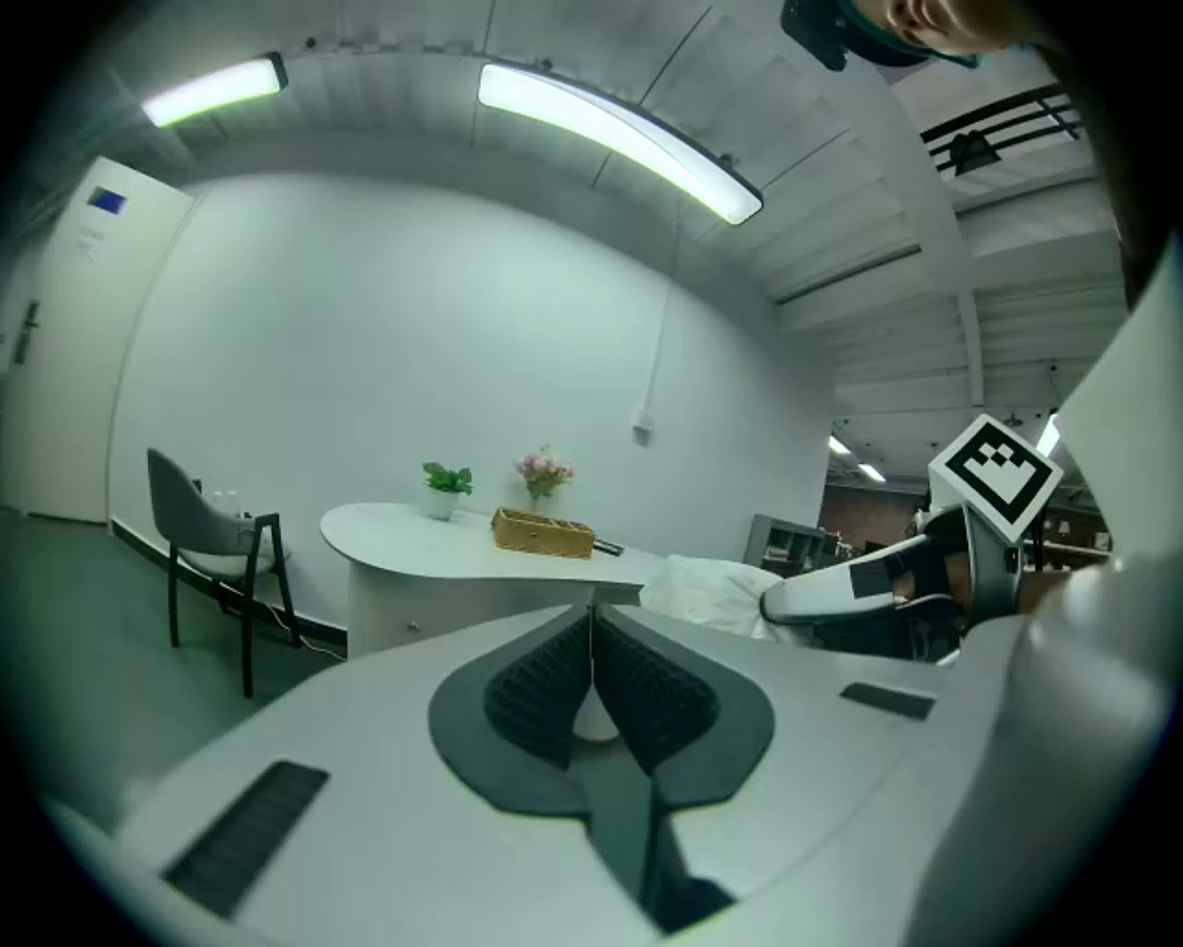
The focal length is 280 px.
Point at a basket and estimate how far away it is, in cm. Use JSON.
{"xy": [520, 531], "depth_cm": 82.9}
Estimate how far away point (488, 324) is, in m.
1.109
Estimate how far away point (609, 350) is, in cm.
133.5
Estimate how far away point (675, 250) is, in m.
1.471
